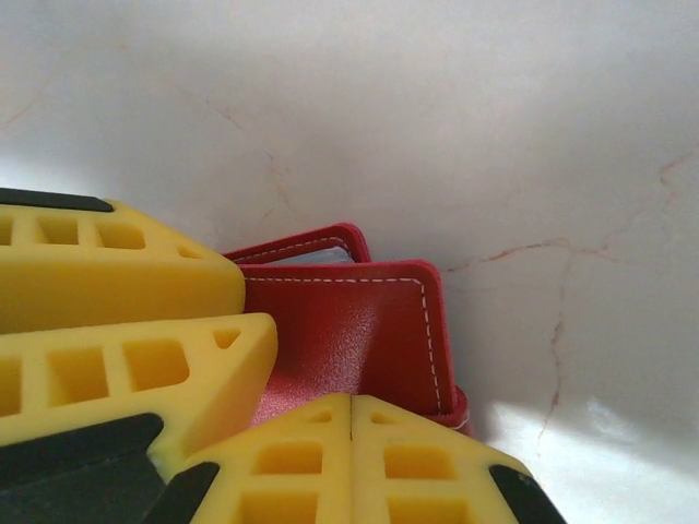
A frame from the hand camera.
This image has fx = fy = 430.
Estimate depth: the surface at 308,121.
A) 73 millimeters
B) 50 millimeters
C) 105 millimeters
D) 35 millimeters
C
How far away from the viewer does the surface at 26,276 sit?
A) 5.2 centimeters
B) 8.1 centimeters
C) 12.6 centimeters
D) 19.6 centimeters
B
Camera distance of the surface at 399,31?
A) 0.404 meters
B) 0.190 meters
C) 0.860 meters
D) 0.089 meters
D
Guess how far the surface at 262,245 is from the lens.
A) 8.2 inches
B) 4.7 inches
B
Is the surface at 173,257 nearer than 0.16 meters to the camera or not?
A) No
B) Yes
B
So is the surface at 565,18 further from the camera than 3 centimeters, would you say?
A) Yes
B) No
A
